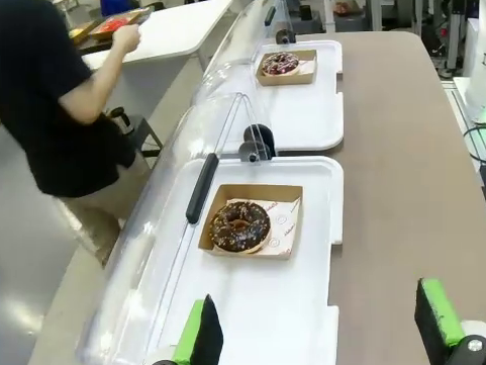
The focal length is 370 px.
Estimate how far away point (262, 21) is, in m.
0.692
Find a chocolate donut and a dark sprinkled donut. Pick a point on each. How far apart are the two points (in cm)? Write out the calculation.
Chocolate donut: pixel (239, 230), depth: about 54.4 cm
Dark sprinkled donut: pixel (282, 63), depth: about 85.8 cm
Gap across the image: about 37.4 cm
Depth gap = 85.8 - 54.4 = 31.4 cm
Straight-line distance = sqrt(gap across the image^2 + depth gap^2) = sqrt(37.4^2 + 31.4^2) = 48.8 cm
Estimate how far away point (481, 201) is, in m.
0.553
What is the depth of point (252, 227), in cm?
54.5
